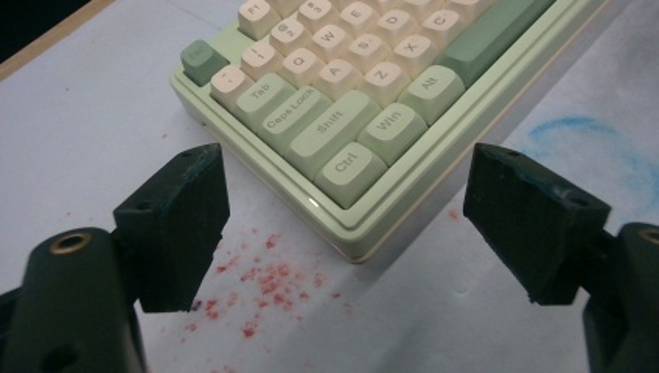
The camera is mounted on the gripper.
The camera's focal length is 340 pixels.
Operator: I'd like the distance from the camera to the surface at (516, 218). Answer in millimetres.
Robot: approx. 89 mm
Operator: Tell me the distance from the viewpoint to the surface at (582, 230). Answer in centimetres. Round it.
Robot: approx. 7 cm
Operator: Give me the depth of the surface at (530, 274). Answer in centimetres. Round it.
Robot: approx. 8 cm
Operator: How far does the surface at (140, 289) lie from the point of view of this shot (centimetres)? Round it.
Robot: approx. 8 cm
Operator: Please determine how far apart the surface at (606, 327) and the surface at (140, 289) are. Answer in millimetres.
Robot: approx. 99 mm
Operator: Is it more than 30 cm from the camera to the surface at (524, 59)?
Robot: no
